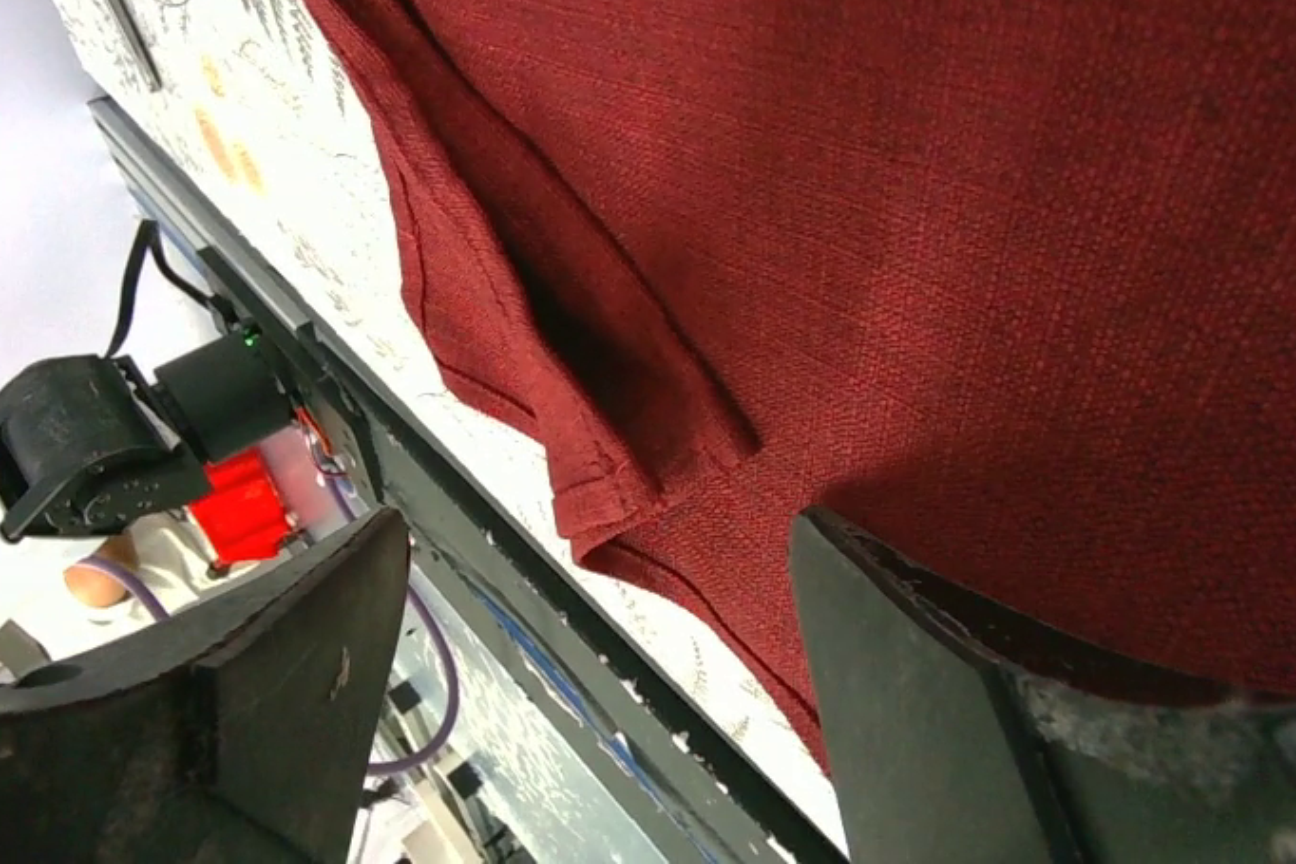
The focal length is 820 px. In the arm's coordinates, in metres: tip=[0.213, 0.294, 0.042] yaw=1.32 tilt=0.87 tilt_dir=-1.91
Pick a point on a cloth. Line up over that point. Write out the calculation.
Cloth: at (899, 236)
Where the gripper would land: (690, 455)
Gap right in the picture ≈ 0.024 m
Gap up in the picture ≈ 0.058 m
Picture right, in the arm's axes = (cos(yaw), sin(yaw)) = (cos(1.32), sin(1.32)) = (0.248, 0.969)
Picture up, in the arm's axes = (-sin(yaw), cos(yaw)) = (-0.969, 0.248)
Move = gap right × picture right + gap up × picture up = 0.024 × (0.248, 0.969) + 0.058 × (-0.969, 0.248) = (-0.050, 0.038) m
Target = tip + move = (0.213, 0.294) + (-0.050, 0.038) = (0.163, 0.332) m
Length of the move = √((-0.050)² + 0.038²) = 0.063 m
Lined up to begin with (within 0.02 m)? 0.063 ≥ 0.02, so no
